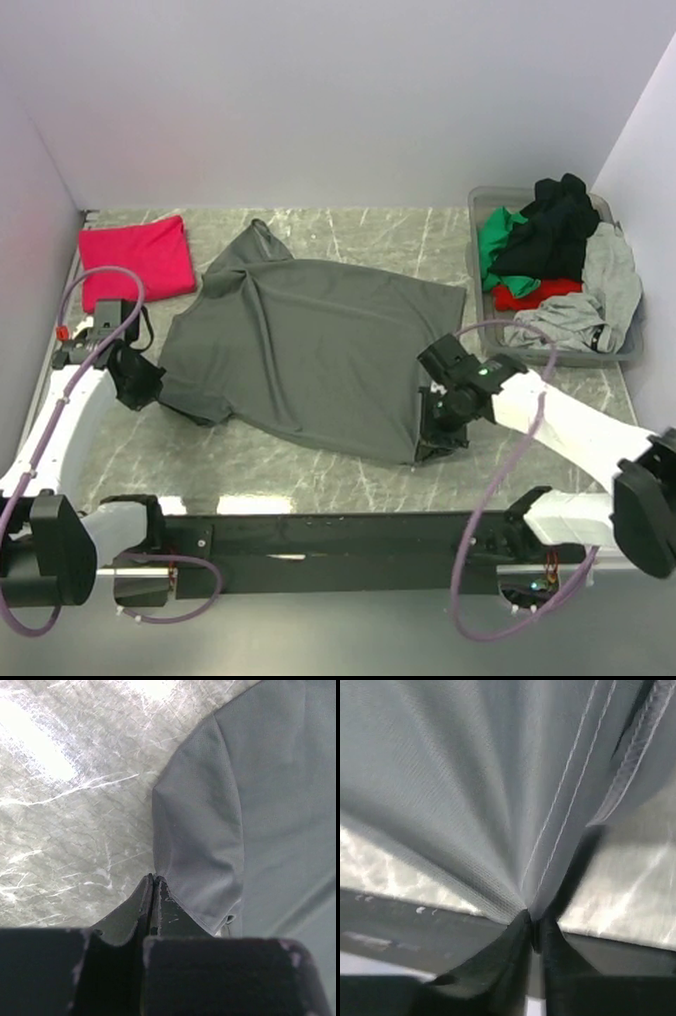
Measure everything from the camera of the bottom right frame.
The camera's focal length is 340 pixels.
Right or left: which way to slide the gripper toward the grey shirt at <455, 772>?
(a) right (b) left
Answer: b
The grey shirt at <455, 772>: still ahead of the fingertips after they advance 7 cm in the direction they face?
(a) Yes (b) No
Answer: b
